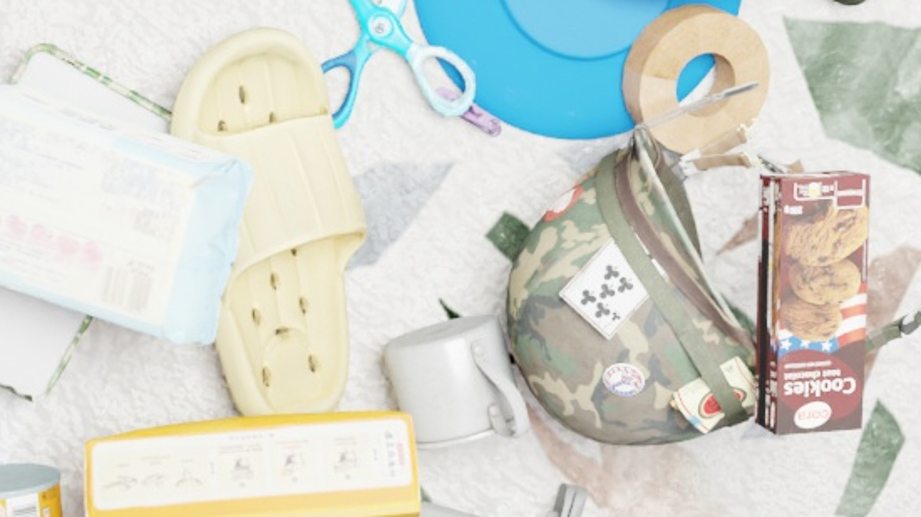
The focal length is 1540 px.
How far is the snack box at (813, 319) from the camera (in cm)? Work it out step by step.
Opposite edges: (815, 173), (810, 433)
True size: about 14.3 cm
Size in pixels = sqrt((815 - 810)^2 + (433 - 173)^2) = 260 px
Depth = focal length * true size / size in pixels = 1540 * 14.3 / 260 = 84.7 cm
